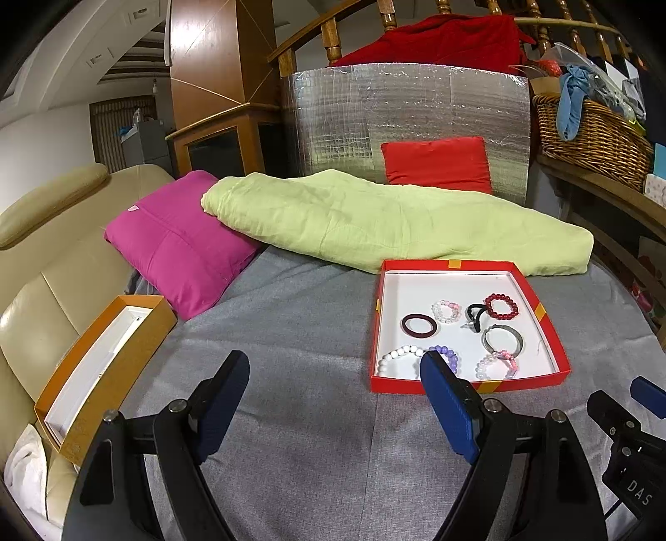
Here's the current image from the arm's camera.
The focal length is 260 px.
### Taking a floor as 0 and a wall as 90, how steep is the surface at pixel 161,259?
42 deg

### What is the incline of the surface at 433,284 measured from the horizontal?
1 deg

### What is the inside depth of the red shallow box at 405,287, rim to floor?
2.2cm

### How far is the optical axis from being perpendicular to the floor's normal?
31 deg

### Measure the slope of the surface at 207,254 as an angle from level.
49 deg

